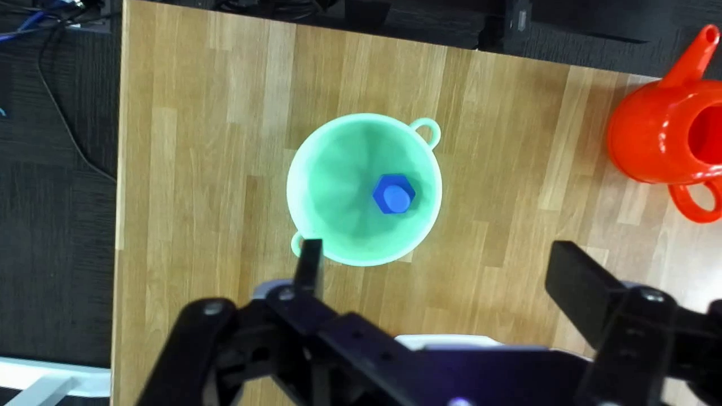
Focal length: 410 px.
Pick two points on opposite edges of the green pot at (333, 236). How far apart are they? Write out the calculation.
Real size: about 15.7 cm
Edge pixels: (286, 190), (441, 190)
Size in the image = 441 - 286 = 155 px
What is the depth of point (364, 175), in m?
0.470
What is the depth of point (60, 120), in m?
1.166
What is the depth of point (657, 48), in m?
1.142
